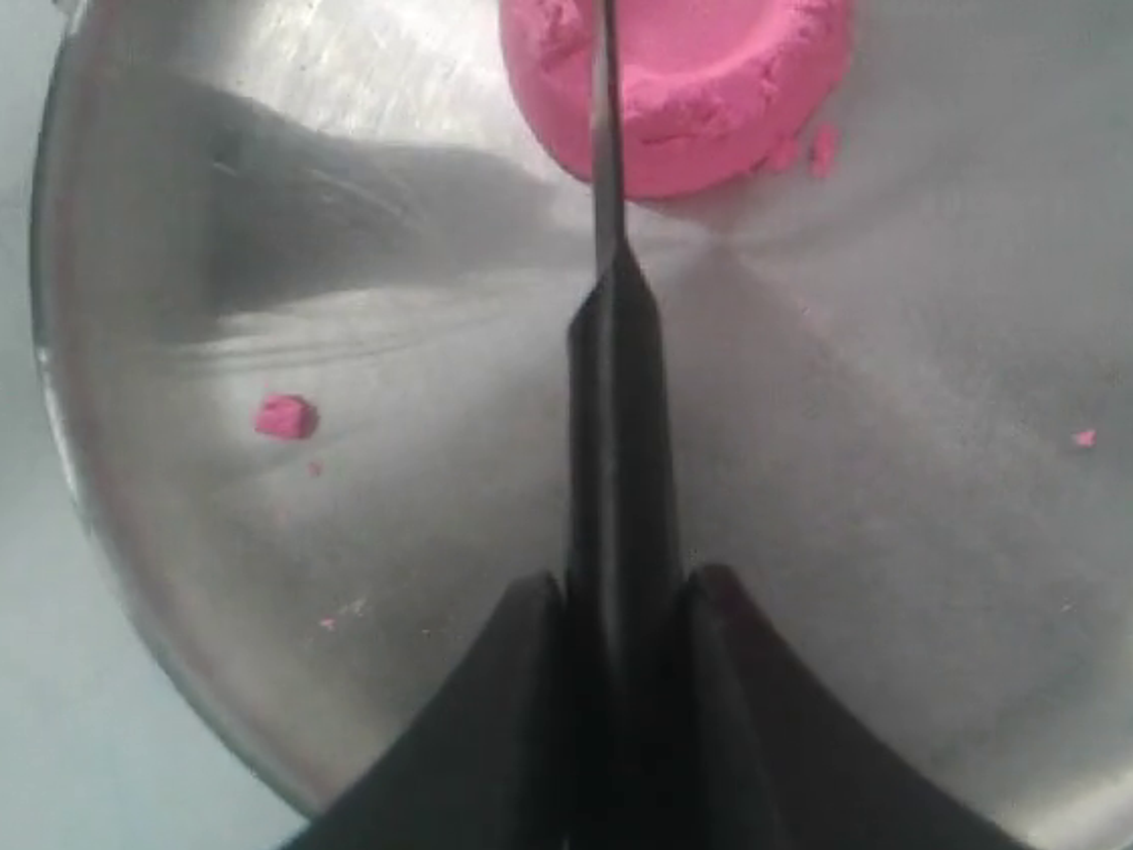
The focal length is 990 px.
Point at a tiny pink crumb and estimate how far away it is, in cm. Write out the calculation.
Position in the image: (287, 418)
Endpoints: (257, 413), (316, 420)
Apparent size = √((316 − 257)² + (420 − 413)²) = 59 px
Physical size ≈ 1.2 cm
Depth = focal length × physical size ÷ apparent size = 990 × 1.2 ÷ 59 = 20.1 cm
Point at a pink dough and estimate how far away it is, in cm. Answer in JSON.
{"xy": [722, 75], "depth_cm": 18.0}
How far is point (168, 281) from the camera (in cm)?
20.1
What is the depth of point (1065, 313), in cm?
19.2
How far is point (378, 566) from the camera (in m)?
0.193
